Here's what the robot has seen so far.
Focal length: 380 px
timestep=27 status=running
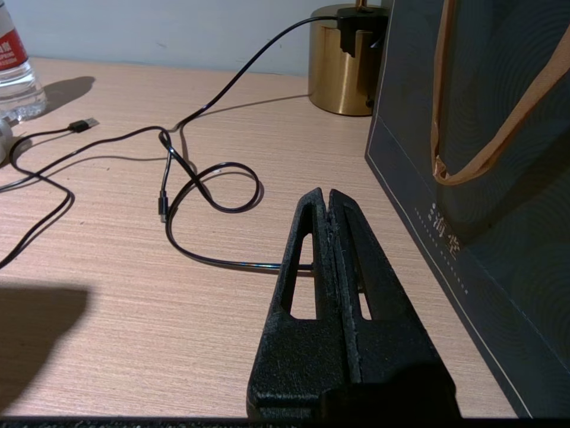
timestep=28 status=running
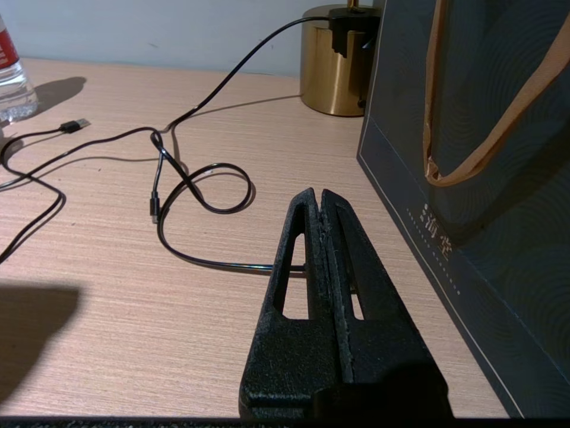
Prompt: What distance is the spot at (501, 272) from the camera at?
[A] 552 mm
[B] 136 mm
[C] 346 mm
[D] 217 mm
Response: [D]

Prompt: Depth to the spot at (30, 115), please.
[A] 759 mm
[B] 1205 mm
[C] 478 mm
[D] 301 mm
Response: [C]

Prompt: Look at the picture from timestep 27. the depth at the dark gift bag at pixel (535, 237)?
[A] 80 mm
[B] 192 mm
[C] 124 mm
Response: [B]

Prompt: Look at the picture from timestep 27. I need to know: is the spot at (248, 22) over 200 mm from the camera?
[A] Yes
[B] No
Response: [A]

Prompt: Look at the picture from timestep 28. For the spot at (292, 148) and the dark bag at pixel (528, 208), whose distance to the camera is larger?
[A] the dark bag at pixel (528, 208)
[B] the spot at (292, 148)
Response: [B]

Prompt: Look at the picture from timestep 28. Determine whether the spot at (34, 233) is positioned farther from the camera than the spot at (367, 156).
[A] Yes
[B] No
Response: [B]

